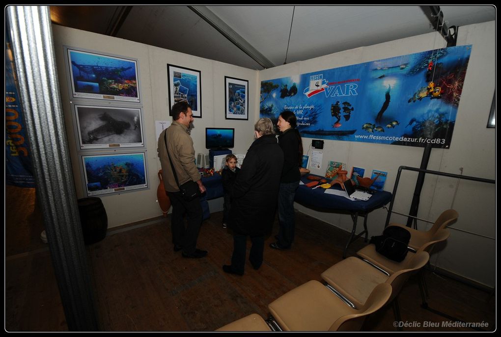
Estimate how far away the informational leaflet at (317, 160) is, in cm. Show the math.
Endpoints: (317, 149), (315, 168)
True span: about 35.9 cm
Span in pixels = sqrt((317 - 315)^2 + (168 - 149)^2) = 19 px
Focal length: about 200 px
Depth = focal length * true span / span in pixels = 200 * 35.9 / 19 = 377.9 cm
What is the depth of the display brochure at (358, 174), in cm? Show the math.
Endpoints: (359, 167), (356, 184)
True span: about 27.4 cm
Span in pixels = sqrt((359 - 356)^2 + (184 - 167)^2) = 17 px
Depth = focal length * true span / span in pixels = 200 * 27.4 / 17 = 322.4 cm
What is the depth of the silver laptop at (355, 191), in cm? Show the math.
Endpoints: (343, 182), (369, 199)
True span: about 40.6 cm
Span in pixels = sqrt((369 - 343)^2 + (199 - 182)^2) = 31 px
Depth = focal length * true span / span in pixels = 200 * 40.6 / 31 = 261.9 cm
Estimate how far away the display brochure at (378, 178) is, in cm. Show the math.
Endpoints: (380, 170), (376, 189)
True span: about 28.5 cm
Span in pixels = sqrt((380 - 376)^2 + (189 - 170)^2) = 19 px
Depth = focal length * true span / span in pixels = 200 * 28.5 / 19 = 300.0 cm
